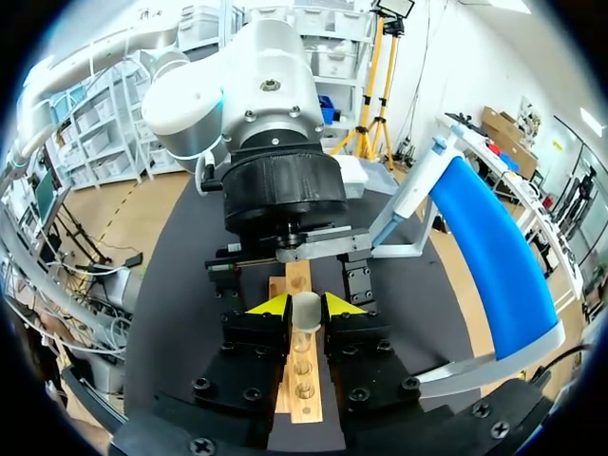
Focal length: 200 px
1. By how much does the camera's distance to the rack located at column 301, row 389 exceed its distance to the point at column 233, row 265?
2.5 centimetres.
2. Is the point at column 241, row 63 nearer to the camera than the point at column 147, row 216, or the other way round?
The point at column 241, row 63.
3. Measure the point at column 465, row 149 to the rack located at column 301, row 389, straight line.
332.3 centimetres.
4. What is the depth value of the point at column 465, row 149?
214.9 centimetres.
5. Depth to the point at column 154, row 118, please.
14.2 centimetres.
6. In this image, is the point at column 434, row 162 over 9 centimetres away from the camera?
Yep.
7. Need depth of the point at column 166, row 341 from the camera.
24.7 centimetres.
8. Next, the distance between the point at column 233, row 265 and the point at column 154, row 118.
17.5 centimetres.
